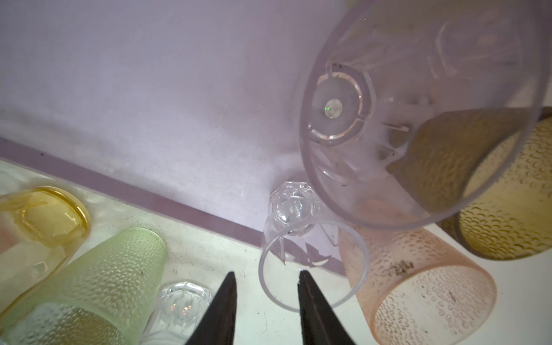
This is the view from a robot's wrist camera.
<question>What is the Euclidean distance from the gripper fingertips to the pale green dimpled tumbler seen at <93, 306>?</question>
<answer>~10.7cm</answer>
